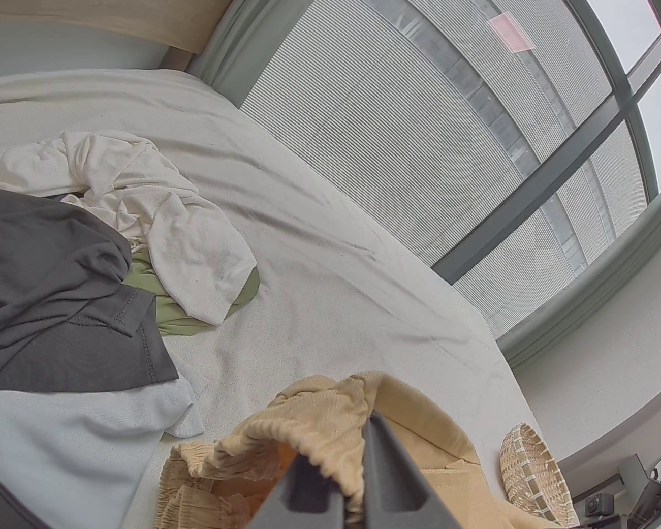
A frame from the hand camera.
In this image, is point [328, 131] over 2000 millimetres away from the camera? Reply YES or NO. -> NO
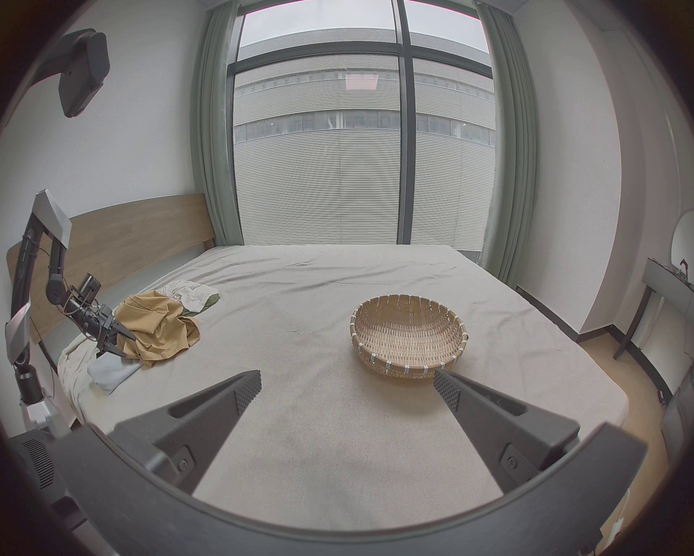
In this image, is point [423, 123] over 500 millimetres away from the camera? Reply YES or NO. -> YES
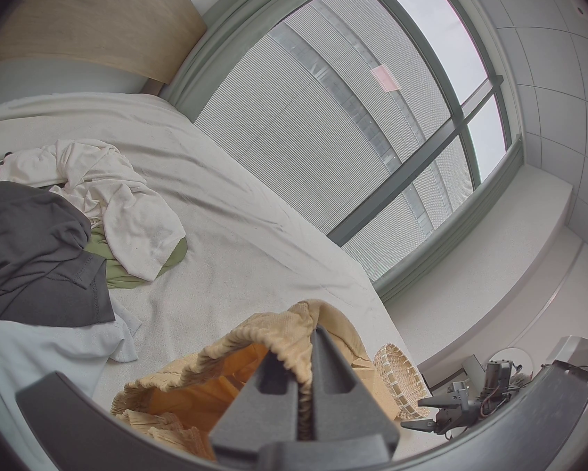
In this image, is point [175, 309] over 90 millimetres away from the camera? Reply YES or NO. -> YES
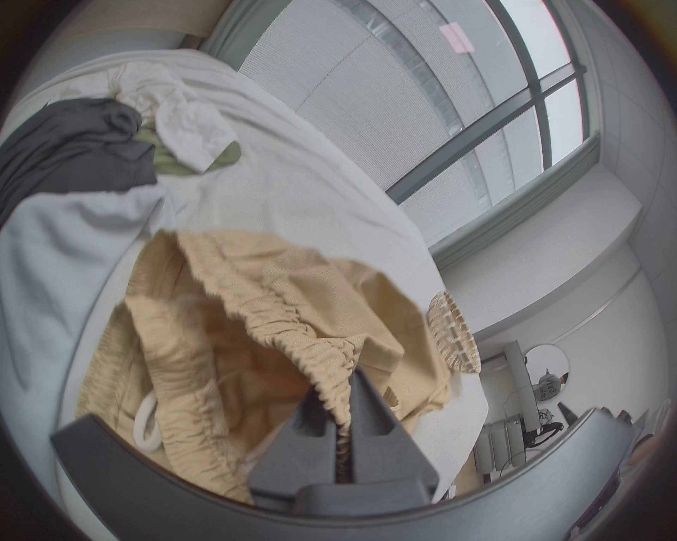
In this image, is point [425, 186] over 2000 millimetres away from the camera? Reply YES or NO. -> NO
